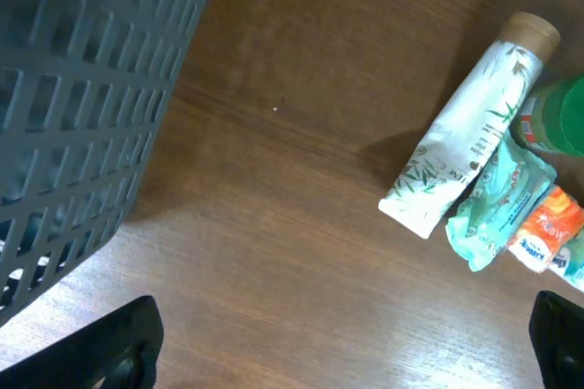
Prompt: Would a gripper nudging the blue-green packet at <517, 176> straight to the image's vertical midline push it left or right?
Response: Left.

Prompt: Hit the blue-green packet at <517, 176> from its right side, as seen in the image: would it move toward the picture's middle?
Response: Yes.

